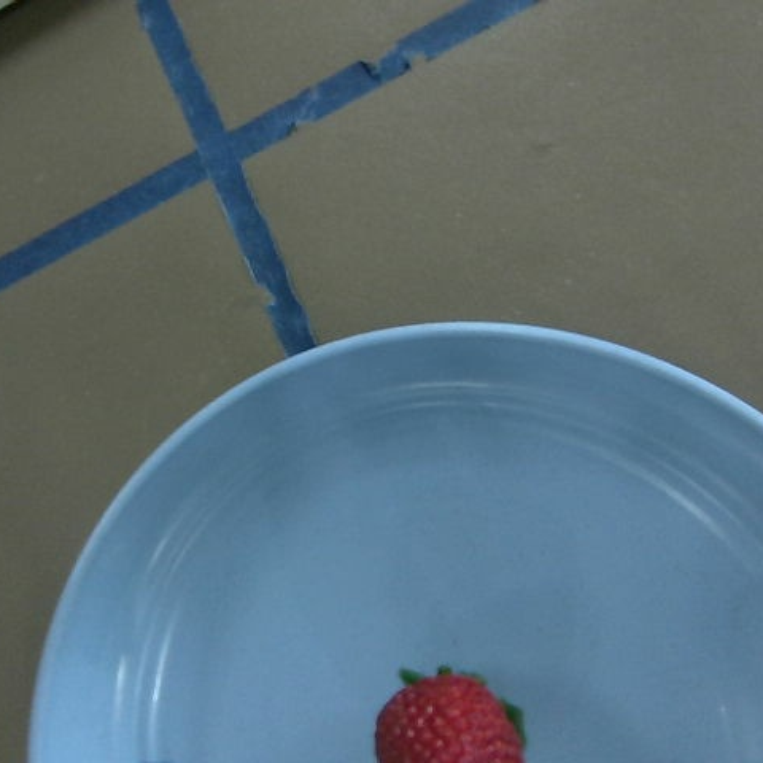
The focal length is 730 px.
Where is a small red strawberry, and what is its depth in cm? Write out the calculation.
Position in the image: (447, 719)
Edges: (379, 715), (520, 715)
Span in pixels = 520 - 379 = 141 px
Physical span: about 3.3 cm
Distance from the camera = focal length * physical span / span in pixels = 730 * 3.3 / 141 = 17.1 cm
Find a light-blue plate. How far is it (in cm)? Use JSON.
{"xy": [542, 509], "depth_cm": 17.7}
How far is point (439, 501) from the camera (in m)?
0.183
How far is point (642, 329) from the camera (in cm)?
18.0
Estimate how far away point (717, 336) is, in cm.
17.6
